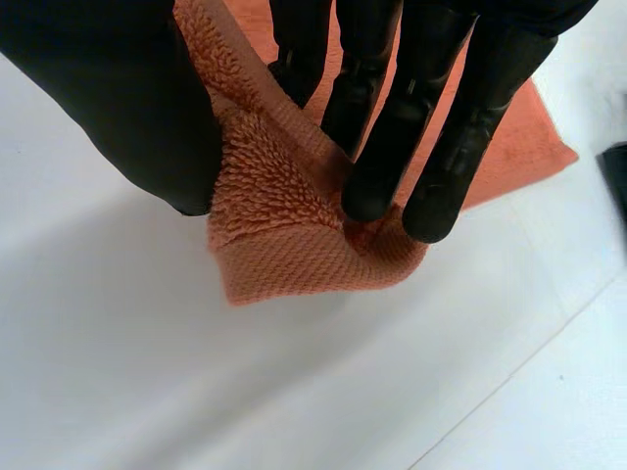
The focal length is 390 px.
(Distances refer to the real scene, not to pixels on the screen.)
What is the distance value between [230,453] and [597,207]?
296 millimetres

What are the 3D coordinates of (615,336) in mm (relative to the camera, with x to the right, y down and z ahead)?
(209, 72, 261)

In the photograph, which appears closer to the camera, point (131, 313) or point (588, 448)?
point (131, 313)

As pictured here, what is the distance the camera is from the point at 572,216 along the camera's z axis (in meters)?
0.271

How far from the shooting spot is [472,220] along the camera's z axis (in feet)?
0.780

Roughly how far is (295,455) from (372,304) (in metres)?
0.081

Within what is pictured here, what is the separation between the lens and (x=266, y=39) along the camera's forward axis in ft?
0.684

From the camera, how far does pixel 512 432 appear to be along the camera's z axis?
0.716 feet

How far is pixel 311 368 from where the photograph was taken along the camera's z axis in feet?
0.612

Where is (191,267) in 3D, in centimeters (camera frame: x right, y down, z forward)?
(-5.5, 1.7, 17.8)

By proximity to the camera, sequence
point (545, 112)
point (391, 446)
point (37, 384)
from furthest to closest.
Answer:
point (545, 112)
point (391, 446)
point (37, 384)

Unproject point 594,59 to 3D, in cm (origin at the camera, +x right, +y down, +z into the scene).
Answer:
(23.7, -14.4, 31.9)

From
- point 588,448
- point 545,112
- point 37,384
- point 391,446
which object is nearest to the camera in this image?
point 37,384

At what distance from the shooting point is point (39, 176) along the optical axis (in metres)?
0.163

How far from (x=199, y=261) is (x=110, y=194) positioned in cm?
4.9

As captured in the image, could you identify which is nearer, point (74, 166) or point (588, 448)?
point (74, 166)

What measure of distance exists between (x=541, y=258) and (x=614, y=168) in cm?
11.0

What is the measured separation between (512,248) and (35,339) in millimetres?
258

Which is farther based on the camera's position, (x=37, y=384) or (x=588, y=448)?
(x=588, y=448)

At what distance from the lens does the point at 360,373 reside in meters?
0.194

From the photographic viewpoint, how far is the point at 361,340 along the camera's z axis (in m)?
0.198

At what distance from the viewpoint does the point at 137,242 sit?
0.564 feet

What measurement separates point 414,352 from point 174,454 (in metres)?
0.125
